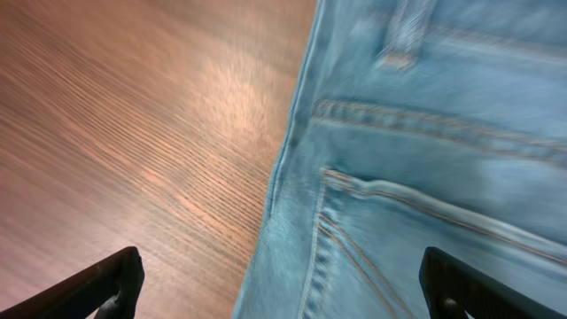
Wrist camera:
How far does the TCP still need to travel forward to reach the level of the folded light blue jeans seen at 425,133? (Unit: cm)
9.8
